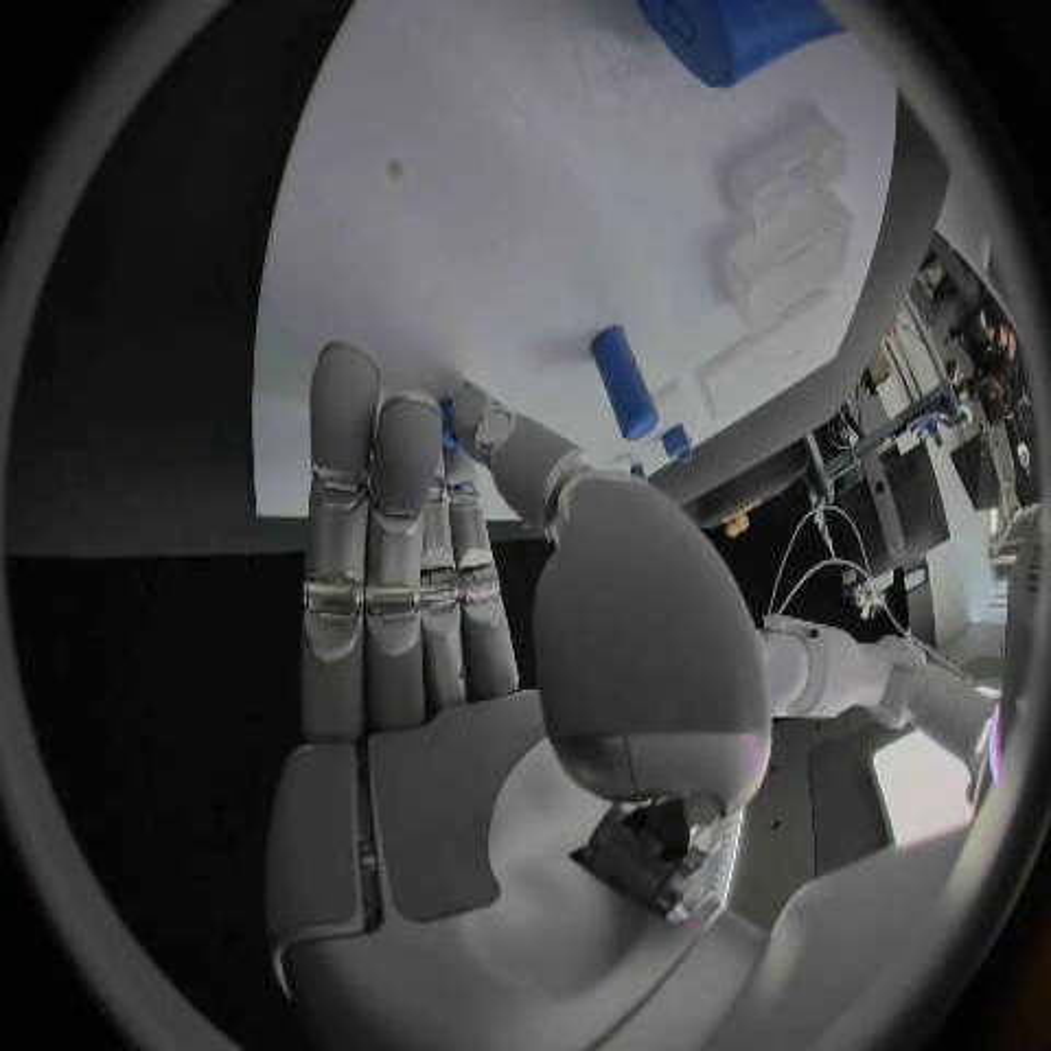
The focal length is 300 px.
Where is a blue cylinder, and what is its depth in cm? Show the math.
Pixel: (625, 388)
Endpoints: (606, 331), (644, 436)
Size in pixels = sqrt((644 - 606)^2 + (436 - 331)^2) = 112 px
Physical size: about 3.8 cm
Depth = focal length * physical size / size in pixels = 300 * 3.8 / 112 = 10.2 cm
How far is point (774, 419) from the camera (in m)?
0.32
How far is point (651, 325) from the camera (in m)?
0.12
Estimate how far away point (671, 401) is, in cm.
19.8
